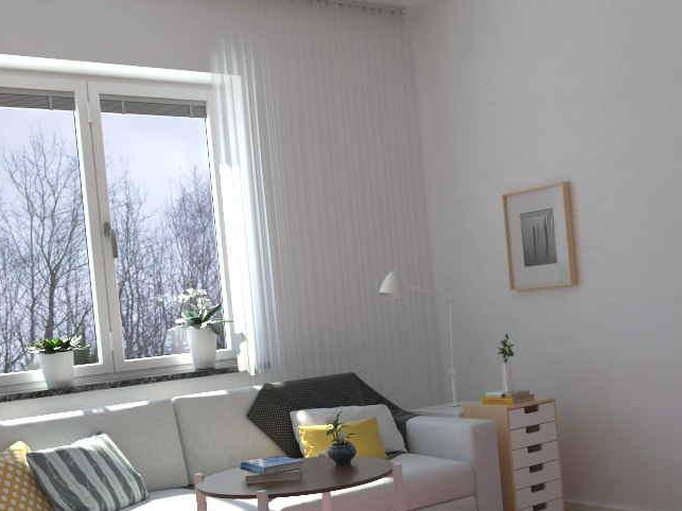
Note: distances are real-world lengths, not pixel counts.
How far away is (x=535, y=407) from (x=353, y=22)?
2.37 meters

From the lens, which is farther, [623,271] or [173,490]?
[623,271]

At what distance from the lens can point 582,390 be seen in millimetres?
4761

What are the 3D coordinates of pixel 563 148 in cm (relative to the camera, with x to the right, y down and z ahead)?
(114, -54, 483)

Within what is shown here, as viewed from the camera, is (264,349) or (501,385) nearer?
(264,349)

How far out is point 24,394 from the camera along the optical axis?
417 cm

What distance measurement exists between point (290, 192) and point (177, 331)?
3.09 ft

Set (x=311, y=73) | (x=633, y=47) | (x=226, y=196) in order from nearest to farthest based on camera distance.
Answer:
1. (x=633, y=47)
2. (x=226, y=196)
3. (x=311, y=73)

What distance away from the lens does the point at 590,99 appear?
4.68m

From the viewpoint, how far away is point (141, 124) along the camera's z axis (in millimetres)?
4959

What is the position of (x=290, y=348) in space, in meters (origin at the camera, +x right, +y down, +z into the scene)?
(-0.27, 0.49, 4.96)

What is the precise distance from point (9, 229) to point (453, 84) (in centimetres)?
256

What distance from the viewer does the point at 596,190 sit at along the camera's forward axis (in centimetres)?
466

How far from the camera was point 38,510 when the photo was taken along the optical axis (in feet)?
11.5

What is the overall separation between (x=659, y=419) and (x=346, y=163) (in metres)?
2.15

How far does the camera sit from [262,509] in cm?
258

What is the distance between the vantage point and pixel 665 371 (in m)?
4.36

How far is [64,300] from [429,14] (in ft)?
8.77

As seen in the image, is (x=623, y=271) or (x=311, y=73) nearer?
(x=623, y=271)

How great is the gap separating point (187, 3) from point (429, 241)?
1.93 metres

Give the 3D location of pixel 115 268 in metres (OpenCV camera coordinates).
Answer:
(-1.13, 0.07, 4.75)

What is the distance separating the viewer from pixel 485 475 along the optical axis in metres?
4.24

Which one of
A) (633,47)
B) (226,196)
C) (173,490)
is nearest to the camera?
(173,490)
